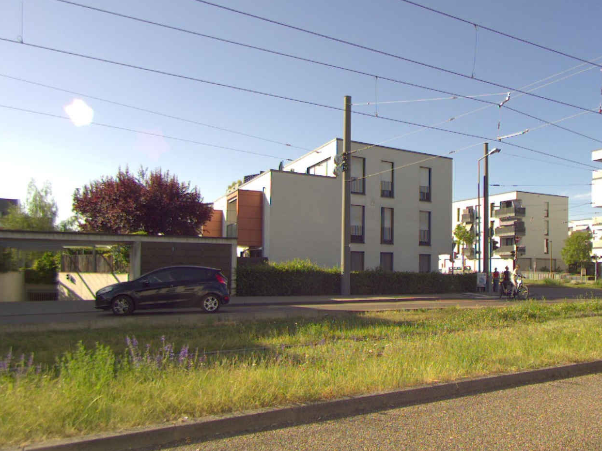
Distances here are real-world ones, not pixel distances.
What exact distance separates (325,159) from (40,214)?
38.4 meters

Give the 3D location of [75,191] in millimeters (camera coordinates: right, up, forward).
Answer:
(-14697, 2086, 33562)

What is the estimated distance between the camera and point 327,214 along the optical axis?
94.7ft

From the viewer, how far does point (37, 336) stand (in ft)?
31.2

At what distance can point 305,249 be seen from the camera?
28060 millimetres

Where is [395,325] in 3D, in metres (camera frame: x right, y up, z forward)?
(2.15, -2.19, 10.56)

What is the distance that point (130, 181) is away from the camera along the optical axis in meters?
29.7

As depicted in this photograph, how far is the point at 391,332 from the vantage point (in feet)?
31.9

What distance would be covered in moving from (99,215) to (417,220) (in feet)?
65.9

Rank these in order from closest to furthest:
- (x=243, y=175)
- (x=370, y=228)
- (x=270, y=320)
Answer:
(x=270, y=320), (x=370, y=228), (x=243, y=175)

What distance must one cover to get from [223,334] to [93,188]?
23.3 metres

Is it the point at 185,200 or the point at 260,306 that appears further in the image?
the point at 185,200

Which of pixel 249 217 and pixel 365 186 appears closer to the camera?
pixel 249 217

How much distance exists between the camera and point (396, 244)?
102 feet

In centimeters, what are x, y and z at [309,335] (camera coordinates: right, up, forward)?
(19, -214, 957)

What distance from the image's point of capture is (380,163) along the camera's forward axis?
31.1 meters

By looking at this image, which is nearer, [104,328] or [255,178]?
[104,328]

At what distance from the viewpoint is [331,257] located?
28825mm

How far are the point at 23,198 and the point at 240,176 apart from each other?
105 ft

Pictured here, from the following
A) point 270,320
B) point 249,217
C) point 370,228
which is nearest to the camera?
point 270,320

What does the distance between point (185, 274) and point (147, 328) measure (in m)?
5.30

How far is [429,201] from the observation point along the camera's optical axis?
3249 cm

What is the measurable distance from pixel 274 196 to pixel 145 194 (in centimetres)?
700
